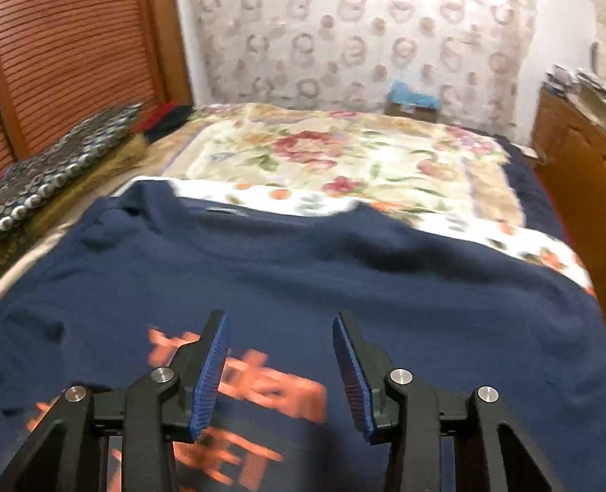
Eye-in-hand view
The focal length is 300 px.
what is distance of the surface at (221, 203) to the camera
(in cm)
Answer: 29.1 centimetres
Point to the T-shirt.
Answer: (337, 269)
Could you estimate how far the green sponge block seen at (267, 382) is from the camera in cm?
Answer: green sponge block not found
